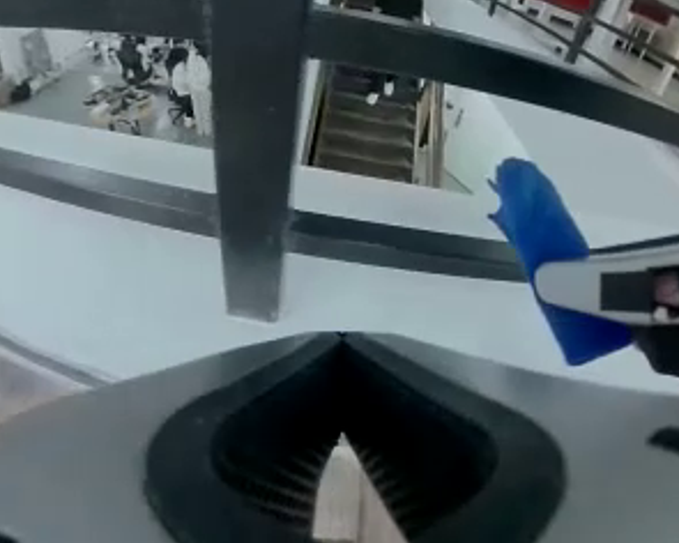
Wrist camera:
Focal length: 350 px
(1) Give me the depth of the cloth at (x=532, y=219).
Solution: ~20.4 centimeters
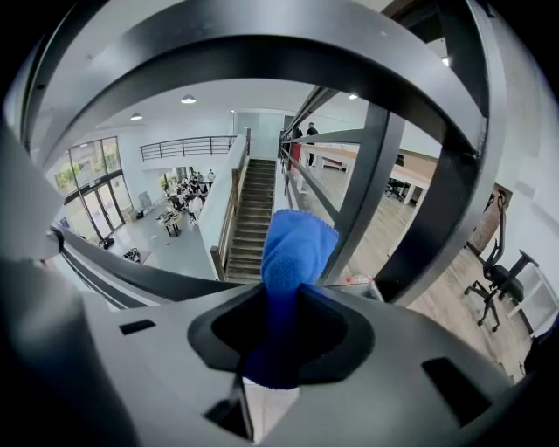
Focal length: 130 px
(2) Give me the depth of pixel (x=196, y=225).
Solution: ~535.3 centimeters
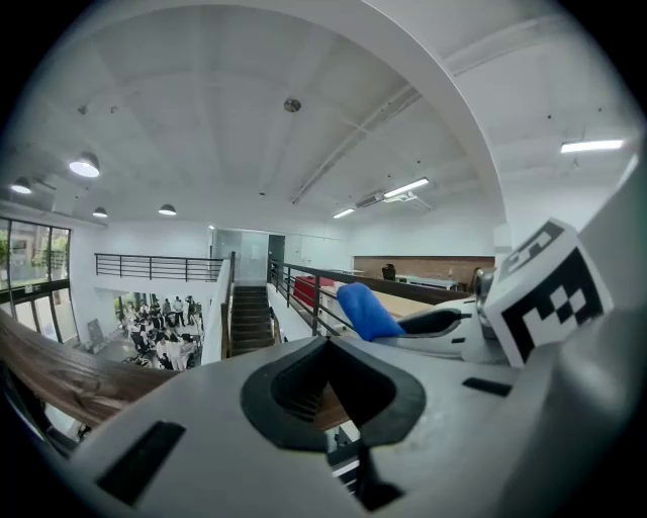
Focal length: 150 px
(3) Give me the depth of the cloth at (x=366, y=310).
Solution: ~17.5 centimeters
